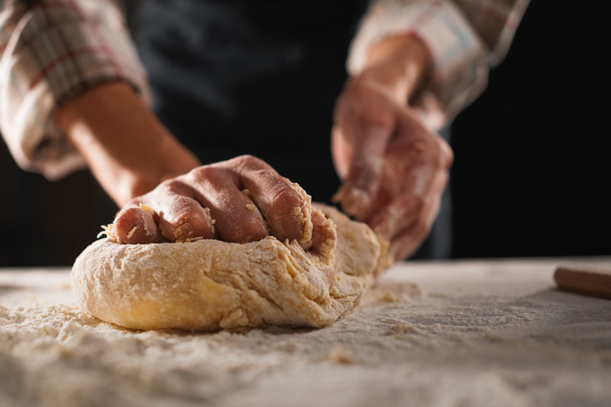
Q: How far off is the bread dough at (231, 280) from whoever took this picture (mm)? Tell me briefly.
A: Looks like 319 mm.
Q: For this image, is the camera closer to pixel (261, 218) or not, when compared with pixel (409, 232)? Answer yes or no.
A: Yes
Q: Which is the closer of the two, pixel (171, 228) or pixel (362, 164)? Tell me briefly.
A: Pixel (171, 228), it seems.
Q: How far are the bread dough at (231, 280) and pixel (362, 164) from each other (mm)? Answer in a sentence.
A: That's roughly 150 mm.
